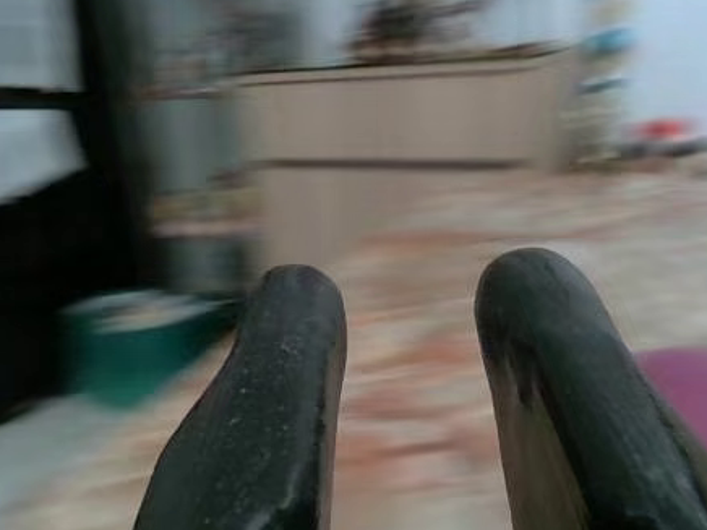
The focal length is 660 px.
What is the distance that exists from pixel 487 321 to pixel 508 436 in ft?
0.07

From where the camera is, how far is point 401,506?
0.32 metres

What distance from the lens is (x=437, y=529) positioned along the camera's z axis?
30.6 cm

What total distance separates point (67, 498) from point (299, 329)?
1.036ft

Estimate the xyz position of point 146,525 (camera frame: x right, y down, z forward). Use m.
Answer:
(-0.020, 0.026, 0.065)

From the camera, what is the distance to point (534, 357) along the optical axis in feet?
0.25

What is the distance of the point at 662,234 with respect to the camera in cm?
77.5

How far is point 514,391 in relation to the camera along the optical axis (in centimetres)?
8.0

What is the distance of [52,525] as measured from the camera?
32.7 cm

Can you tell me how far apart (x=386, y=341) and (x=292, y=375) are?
43.0cm

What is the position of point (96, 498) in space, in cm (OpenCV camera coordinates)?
(-13.3, 12.1, 34.2)

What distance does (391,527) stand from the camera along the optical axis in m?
0.31

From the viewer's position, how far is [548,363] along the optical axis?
7.3cm

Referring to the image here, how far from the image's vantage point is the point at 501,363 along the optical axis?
0.09 metres

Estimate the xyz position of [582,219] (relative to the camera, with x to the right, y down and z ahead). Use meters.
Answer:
(0.293, -0.058, 0.834)
